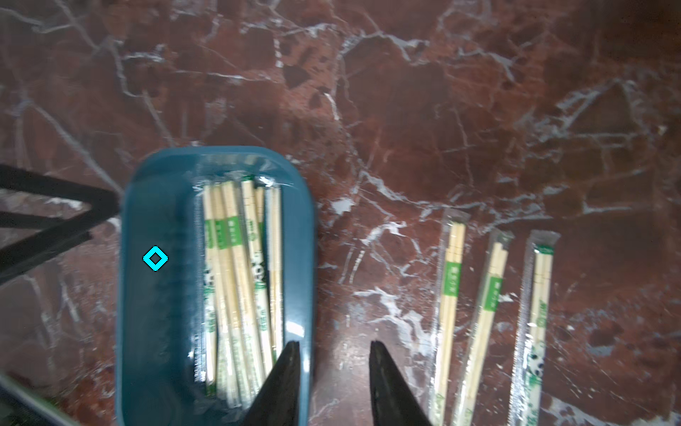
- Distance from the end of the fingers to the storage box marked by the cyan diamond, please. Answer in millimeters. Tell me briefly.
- My estimate: 215 mm.
